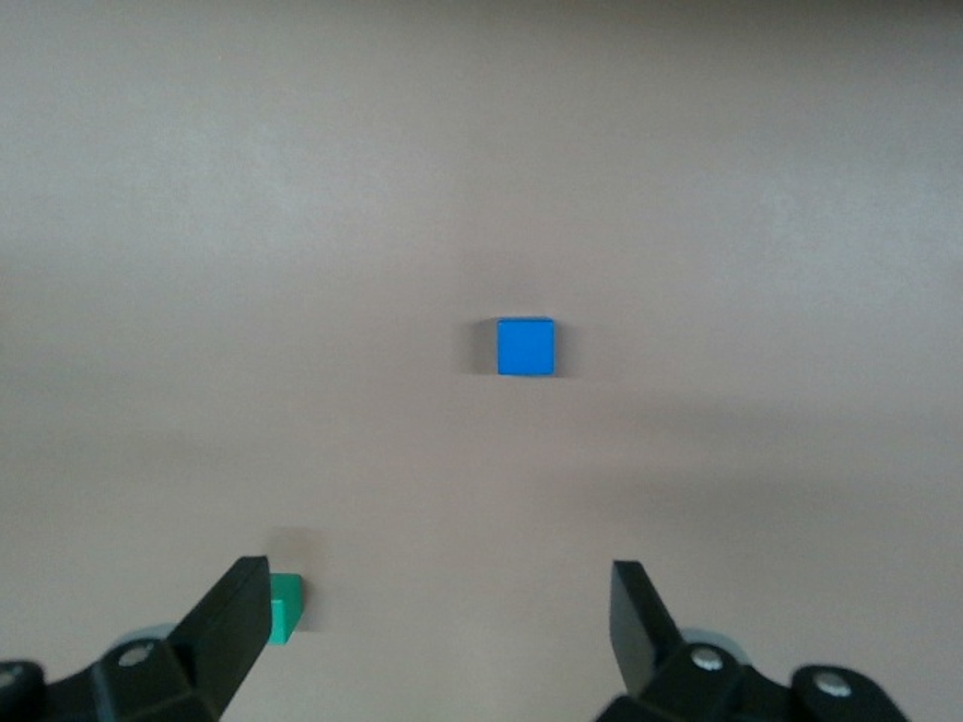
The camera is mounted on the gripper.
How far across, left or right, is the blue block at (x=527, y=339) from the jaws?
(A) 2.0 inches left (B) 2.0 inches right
B
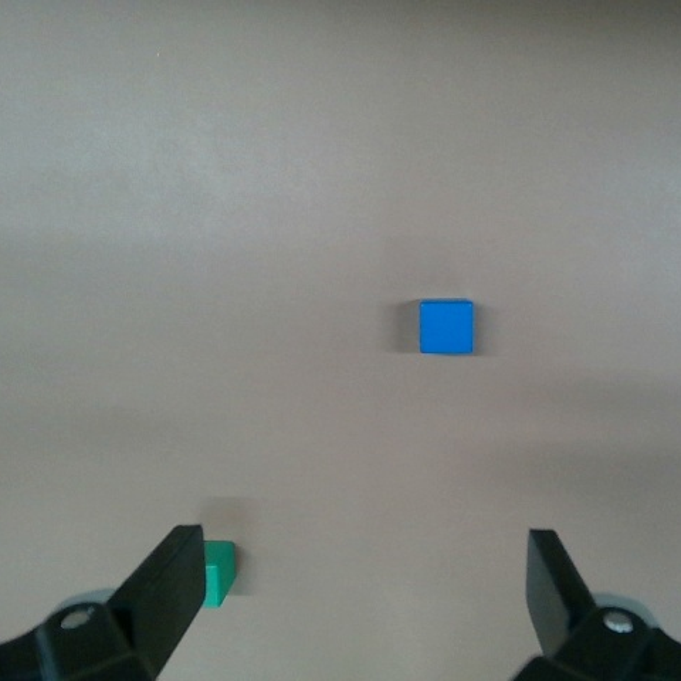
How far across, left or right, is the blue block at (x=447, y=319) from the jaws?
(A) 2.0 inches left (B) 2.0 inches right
B
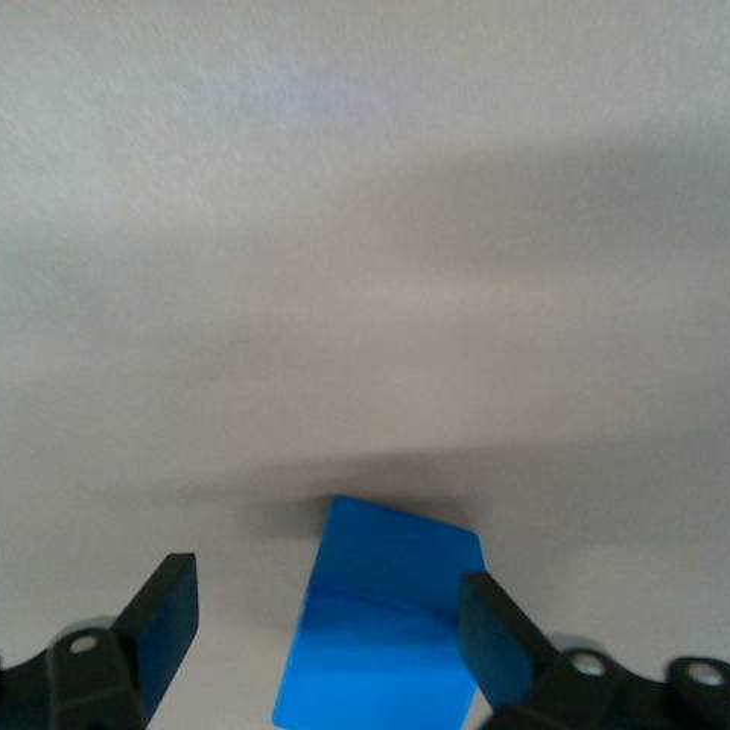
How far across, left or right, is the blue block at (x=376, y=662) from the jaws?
0.4 inches right
